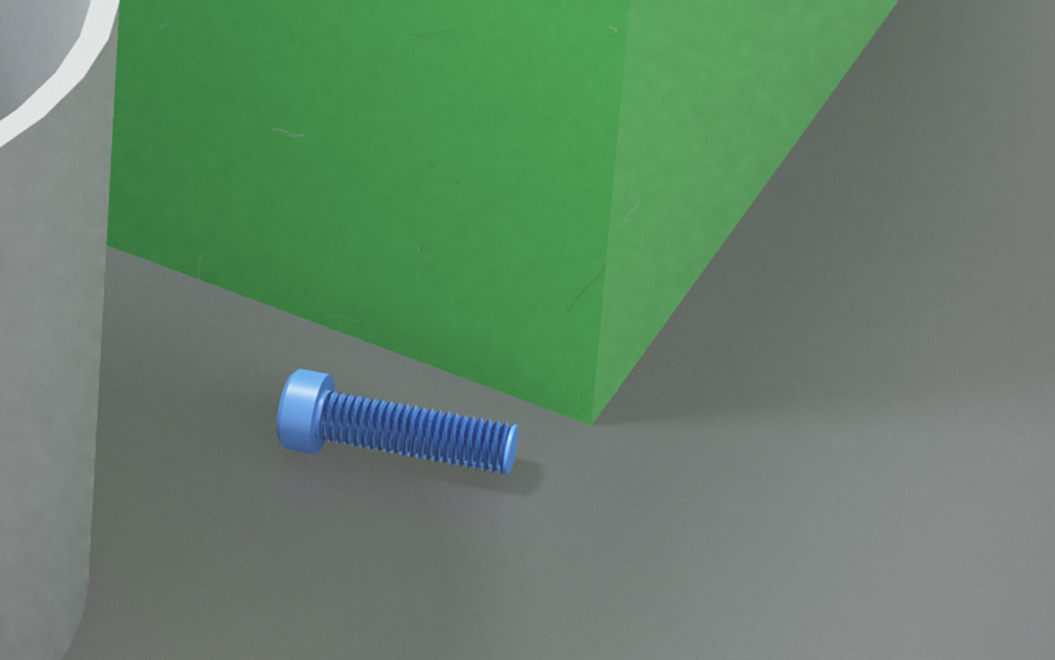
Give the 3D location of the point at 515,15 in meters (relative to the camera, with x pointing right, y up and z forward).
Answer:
(-0.002, 0.043, 0.241)

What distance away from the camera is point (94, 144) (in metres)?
0.190

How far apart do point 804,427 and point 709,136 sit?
50mm

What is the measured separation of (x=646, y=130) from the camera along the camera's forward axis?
0.838ft

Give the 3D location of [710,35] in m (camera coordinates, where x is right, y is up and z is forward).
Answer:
(0.028, 0.045, 0.269)

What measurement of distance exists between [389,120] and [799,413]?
0.266 ft

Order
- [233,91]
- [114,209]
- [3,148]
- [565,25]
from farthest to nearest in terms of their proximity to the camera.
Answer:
[114,209] > [233,91] > [565,25] > [3,148]

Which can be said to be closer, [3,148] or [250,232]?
[3,148]

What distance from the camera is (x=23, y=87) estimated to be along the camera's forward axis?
0.735 feet

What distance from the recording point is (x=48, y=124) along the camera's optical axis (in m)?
0.175

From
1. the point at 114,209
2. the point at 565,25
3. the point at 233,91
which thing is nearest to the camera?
the point at 565,25

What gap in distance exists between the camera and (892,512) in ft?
0.876

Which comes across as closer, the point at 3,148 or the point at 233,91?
the point at 3,148

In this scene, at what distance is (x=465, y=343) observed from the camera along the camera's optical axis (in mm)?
282

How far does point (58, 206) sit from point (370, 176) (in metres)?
0.091

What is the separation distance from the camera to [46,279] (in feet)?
0.616

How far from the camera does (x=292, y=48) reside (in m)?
0.263

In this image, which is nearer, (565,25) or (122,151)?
(565,25)

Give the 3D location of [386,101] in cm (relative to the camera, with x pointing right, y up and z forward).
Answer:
(-2.1, 3.4, 26.0)

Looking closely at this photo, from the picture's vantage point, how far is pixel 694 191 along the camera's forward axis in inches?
11.40

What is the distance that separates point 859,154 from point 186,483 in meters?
0.150

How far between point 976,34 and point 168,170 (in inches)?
7.24

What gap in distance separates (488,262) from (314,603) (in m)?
0.058
